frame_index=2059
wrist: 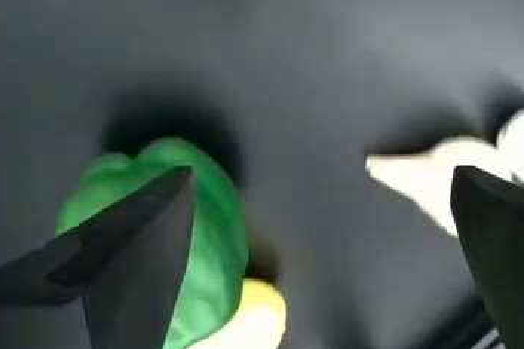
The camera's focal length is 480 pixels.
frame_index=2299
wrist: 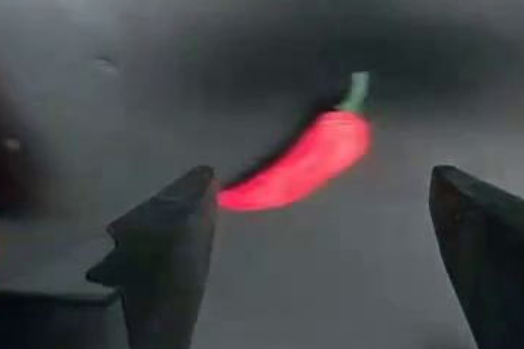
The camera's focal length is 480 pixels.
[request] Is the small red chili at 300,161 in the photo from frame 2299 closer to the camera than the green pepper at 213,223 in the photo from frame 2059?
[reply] Yes
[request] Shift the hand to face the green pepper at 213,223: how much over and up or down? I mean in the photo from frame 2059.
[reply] 0.041 m left, 0.053 m down
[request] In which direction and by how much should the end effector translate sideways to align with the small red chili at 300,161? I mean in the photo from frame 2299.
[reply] 0.008 m left
